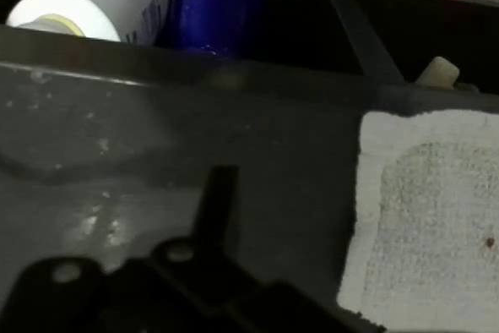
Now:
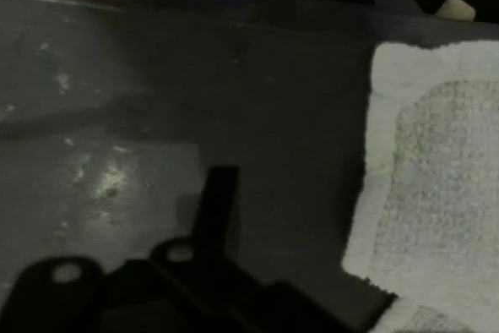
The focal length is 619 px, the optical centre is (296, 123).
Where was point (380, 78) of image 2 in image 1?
[367, 140]
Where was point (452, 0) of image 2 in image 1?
[438, 60]
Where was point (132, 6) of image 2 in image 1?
[162, 83]
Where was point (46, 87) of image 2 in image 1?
[88, 149]
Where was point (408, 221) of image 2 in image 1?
[392, 262]
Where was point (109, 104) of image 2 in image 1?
[140, 163]
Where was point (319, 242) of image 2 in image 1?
[317, 281]
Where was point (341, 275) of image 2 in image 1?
[336, 310]
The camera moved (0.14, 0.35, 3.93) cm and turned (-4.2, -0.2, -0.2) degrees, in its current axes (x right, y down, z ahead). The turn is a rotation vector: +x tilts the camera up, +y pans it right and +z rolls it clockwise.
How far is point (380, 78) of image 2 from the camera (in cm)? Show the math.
Same point in image 1: (367, 140)
Lens distortion: small
With the camera's turn undone = (367, 140) rotated by (4.2, 0.2, 0.2) degrees = (369, 95)
Shift in y = 95 - 78 = 17 px
Pixels from centre = 95 - 123 = -28 px
Depth = (focal length × move down - pixels from centre × move ahead) / shift = (619 × 0.35 - (-28) × 3.93) / 17 = (216.65 - (-110.04)) / 17 = 326.69 / 17 = 19.2 cm
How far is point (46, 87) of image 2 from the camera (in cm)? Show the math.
Same point in image 1: (88, 149)
Lens distortion: small
With the camera's turn undone = (88, 149) rotated by (4.2, 0.2, 0.2) degrees = (90, 103)
Shift in x = 90 - 46 = 44 px
Pixels from centre = 90 - 296 = -206 px
Depth = (focal length × move right - pixels from centre × move ahead) / shift = (619 × 0.14 - (-206) × 3.93) / 44 = (86.66 - (-809.58)) / 44 = 896.24 / 44 = 20.4 cm
